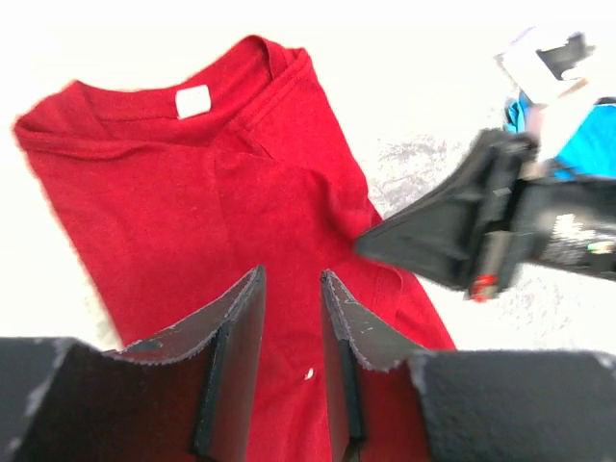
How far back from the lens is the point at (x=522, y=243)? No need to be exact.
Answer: 21 cm
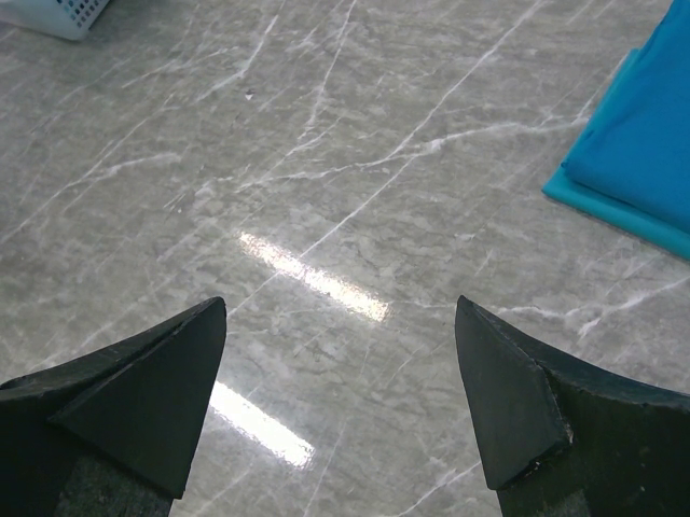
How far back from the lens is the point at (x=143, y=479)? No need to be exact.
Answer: 9 cm
